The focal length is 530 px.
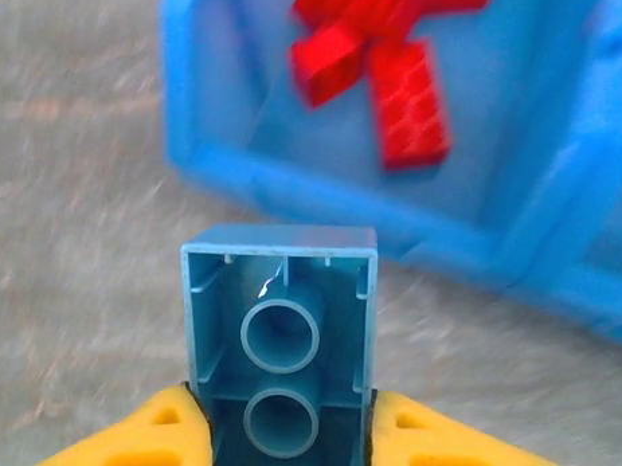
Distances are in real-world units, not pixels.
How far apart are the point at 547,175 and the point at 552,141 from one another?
1.5 centimetres

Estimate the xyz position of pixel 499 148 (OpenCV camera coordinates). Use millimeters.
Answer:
(97, -44, 273)

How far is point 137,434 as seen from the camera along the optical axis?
0.074 meters

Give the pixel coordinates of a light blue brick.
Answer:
[281, 312]

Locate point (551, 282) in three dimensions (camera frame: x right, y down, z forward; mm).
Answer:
(90, 19, 198)

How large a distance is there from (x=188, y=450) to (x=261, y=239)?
3.4cm

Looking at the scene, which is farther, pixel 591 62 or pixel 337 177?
pixel 337 177

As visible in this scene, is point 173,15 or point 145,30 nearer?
point 173,15

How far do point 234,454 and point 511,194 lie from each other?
0.564 ft

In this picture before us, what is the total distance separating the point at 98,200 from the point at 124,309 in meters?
0.061

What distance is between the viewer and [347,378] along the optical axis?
0.096 meters

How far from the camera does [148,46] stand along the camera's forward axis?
0.304 metres

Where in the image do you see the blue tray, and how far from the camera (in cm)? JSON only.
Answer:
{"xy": [194, 69], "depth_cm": 19.4}

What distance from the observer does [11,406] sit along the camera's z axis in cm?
24.8

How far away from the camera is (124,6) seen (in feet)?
1.025

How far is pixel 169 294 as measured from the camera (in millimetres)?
261

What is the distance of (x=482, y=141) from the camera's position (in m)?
0.275

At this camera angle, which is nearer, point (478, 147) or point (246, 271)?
point (246, 271)

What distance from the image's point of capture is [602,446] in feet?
0.772
